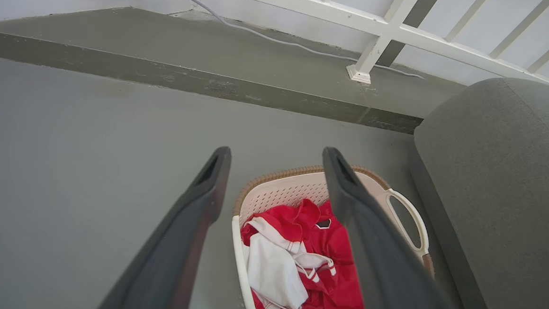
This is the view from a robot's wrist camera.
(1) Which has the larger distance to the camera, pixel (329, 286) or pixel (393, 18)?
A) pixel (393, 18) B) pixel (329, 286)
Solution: A)
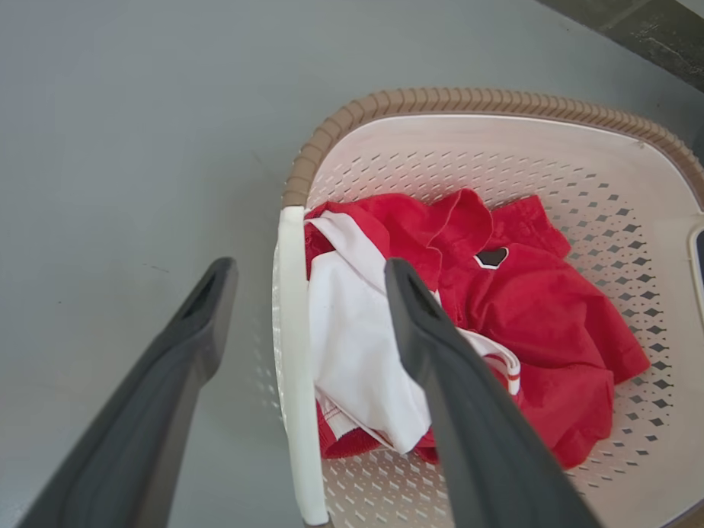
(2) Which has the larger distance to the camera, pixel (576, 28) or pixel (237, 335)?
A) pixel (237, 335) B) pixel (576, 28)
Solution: B)
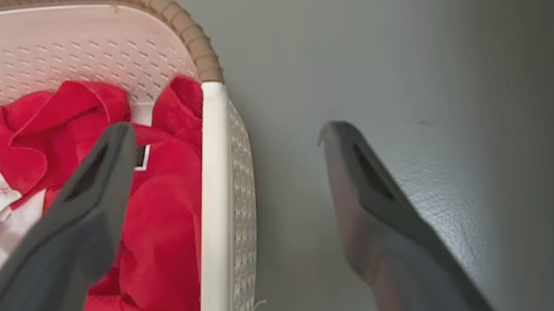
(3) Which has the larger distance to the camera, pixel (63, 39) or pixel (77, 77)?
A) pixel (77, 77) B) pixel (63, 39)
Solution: A)
